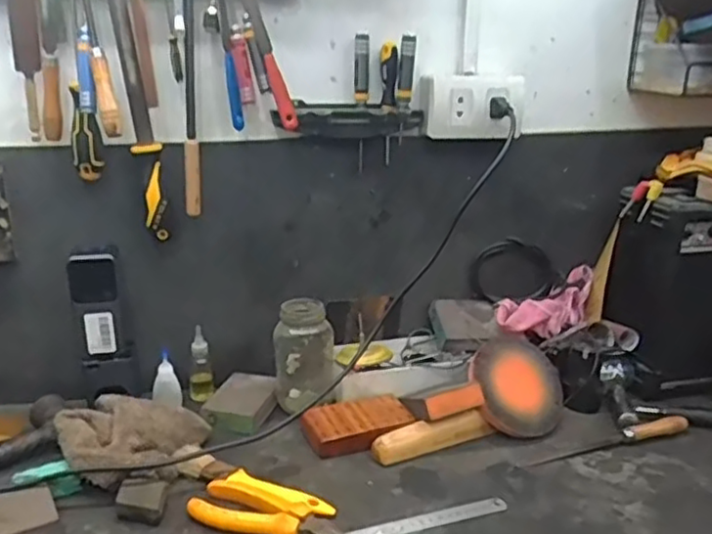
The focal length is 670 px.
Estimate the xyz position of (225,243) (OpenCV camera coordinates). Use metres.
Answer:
(-0.162, -0.030, 0.838)

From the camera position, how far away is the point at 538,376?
82.4 centimetres

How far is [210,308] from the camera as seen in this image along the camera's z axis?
0.855 meters

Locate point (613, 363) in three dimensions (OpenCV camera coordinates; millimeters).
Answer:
(336, 126, 881)

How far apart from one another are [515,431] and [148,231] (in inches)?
19.51

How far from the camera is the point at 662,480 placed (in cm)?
71.6

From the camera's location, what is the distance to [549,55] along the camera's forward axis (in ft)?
2.908

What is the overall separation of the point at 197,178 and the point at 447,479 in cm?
44.2

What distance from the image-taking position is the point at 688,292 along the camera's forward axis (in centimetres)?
92.9

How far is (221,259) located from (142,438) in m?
0.235

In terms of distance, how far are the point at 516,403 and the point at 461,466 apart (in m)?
0.106

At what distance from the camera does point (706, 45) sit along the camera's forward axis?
752 mm

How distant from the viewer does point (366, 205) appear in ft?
2.856

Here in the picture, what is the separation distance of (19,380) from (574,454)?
668 mm

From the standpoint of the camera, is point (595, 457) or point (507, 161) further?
point (507, 161)

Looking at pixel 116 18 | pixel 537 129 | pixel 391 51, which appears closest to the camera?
pixel 116 18

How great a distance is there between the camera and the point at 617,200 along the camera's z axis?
0.913 metres

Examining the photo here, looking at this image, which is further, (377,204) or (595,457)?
(377,204)

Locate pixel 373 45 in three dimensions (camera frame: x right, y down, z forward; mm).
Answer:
(21, -268, 816)

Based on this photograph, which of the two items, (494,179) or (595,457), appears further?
(494,179)

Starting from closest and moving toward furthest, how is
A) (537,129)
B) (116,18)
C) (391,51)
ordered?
1. (116,18)
2. (391,51)
3. (537,129)

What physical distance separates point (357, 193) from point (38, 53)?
39.4 centimetres

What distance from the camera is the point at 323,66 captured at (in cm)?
83.1
